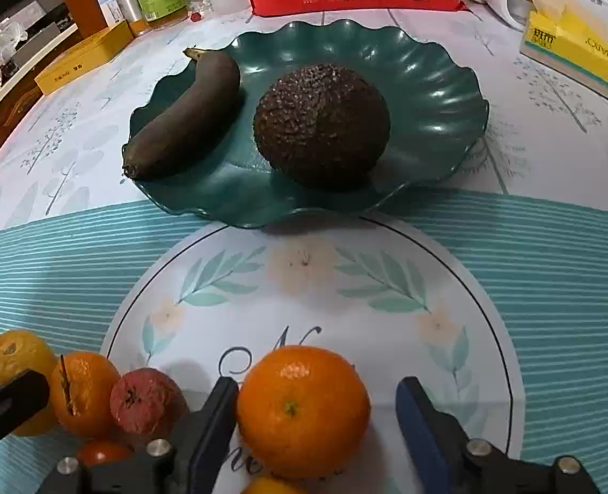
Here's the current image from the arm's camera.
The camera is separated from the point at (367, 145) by 13.4 centimeters.
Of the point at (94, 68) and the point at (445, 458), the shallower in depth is the point at (445, 458).
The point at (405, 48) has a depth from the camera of 22.6 centimeters.
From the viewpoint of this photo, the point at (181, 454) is 6.6 centimeters away.
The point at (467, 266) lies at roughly 14.1 centimeters from the camera.
